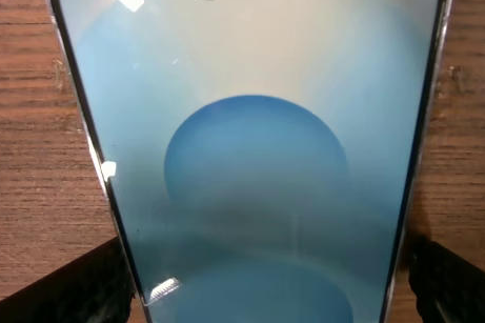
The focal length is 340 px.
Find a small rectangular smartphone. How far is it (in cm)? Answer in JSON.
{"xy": [251, 54], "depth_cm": 6.3}
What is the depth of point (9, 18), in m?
0.069
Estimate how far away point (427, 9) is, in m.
0.060
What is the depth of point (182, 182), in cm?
7.6
